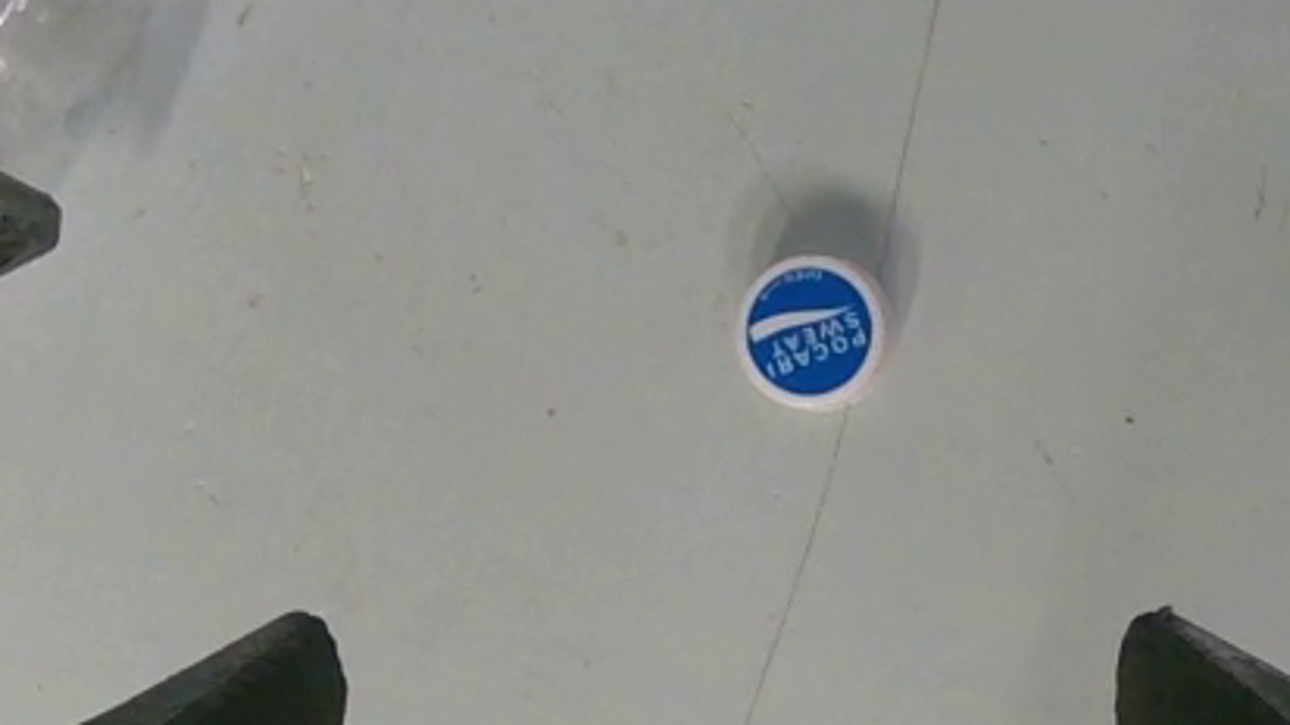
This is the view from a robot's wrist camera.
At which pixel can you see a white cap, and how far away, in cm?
(810, 332), 25.8cm

